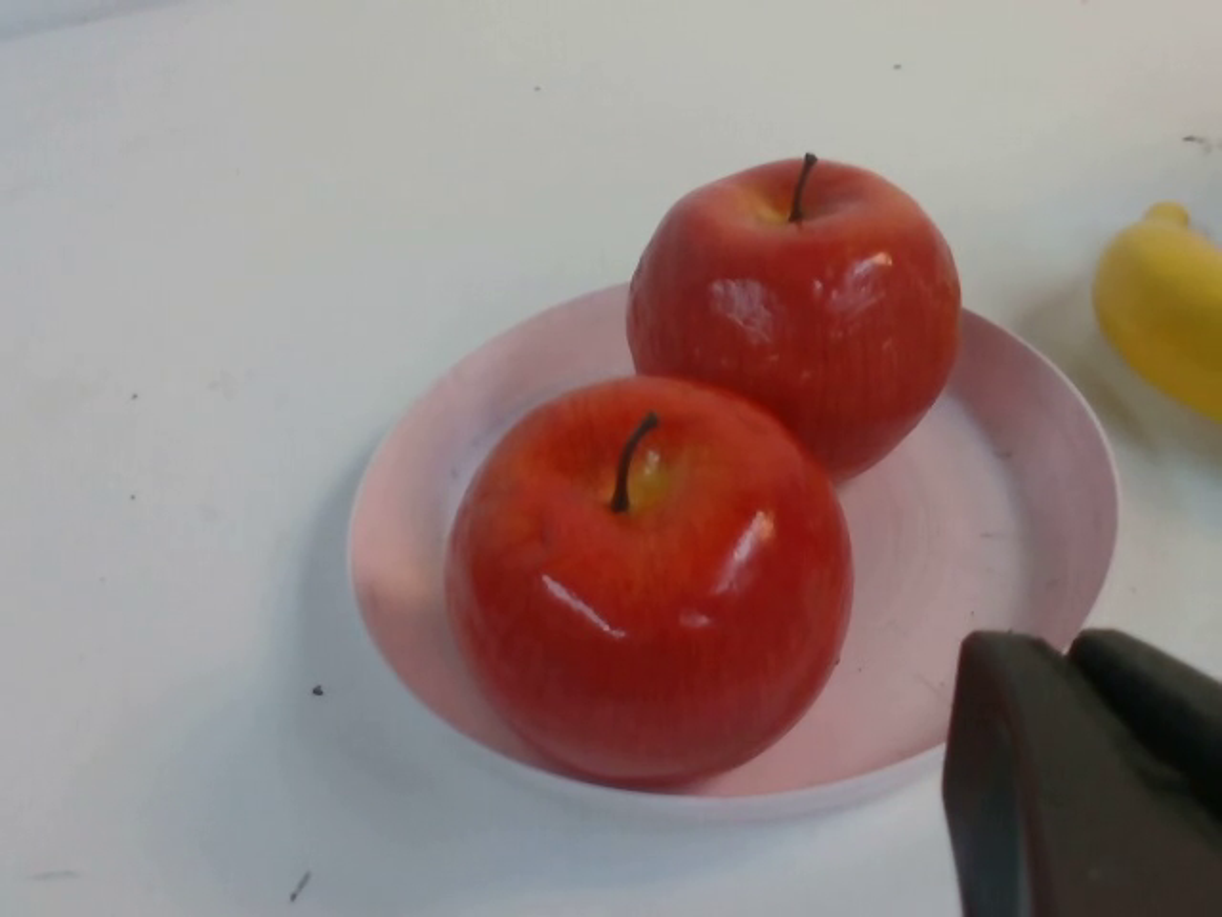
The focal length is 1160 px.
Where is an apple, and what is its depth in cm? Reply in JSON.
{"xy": [652, 564], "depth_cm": 20.8}
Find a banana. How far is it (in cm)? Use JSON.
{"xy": [1156, 291], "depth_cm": 30.8}
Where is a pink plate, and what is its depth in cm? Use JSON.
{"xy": [982, 526], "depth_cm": 28.9}
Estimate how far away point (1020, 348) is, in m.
0.31
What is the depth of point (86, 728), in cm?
28.4
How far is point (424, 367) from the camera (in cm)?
37.4
